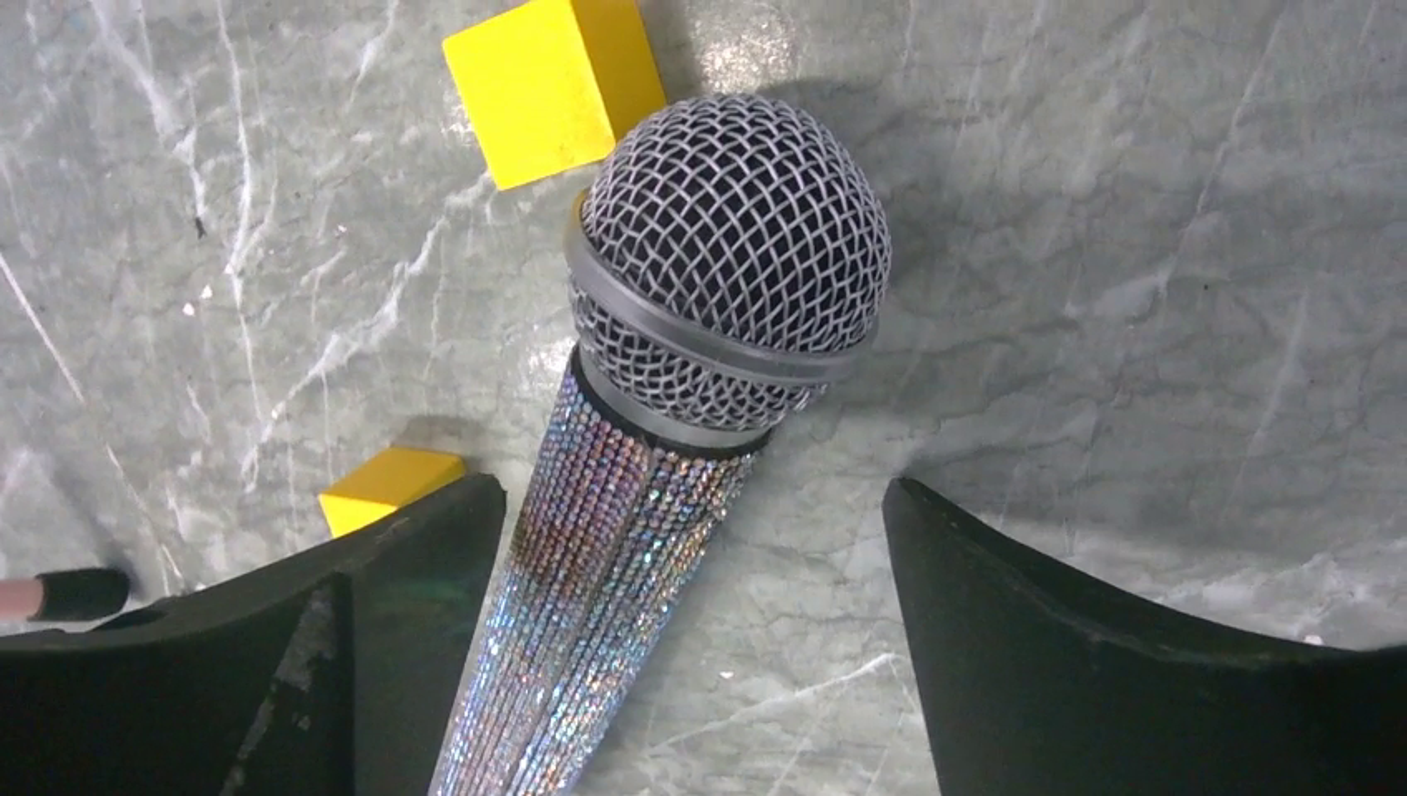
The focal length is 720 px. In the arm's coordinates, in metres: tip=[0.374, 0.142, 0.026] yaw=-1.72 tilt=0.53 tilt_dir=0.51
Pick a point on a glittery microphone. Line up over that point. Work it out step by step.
Glittery microphone: pixel (725, 228)
Spot straight below the gripper: (688, 485)
Gap right in the image: about 0.017 m
Gap up in the image: about 0.061 m
Image right, in the arm's axes = (cos(yaw), sin(yaw)) = (cos(-1.72), sin(-1.72)) = (-0.149, -0.989)
Image up, in the arm's axes = (-sin(yaw), cos(yaw)) = (0.989, -0.149)
Move = gap right * image right + gap up * image up = 0.017 * (-0.149, -0.989) + 0.061 * (0.989, -0.149) = (0.058, -0.026) m
New position = tip + move = (0.374, 0.142) + (0.058, -0.026) = (0.432, 0.116) m
Length of the move = sqrt(0.058^2 + (-0.026)^2) = 0.064 m
Lined up to begin with (within 0.02 m)? 0.064 >= 0.02, so no
